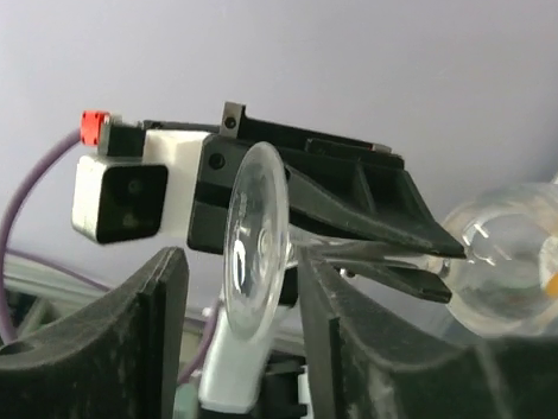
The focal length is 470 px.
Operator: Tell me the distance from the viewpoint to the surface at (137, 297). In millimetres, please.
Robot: ~98 millimetres
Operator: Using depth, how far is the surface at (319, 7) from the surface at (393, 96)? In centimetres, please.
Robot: ~15.6 centimetres
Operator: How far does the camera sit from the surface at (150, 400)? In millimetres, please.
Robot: ~93 millimetres
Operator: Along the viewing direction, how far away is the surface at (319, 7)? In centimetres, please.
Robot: ~57.5 centimetres
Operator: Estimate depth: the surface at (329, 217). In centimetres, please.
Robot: ~19.3 centimetres
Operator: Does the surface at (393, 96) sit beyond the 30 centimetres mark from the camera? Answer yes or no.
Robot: yes
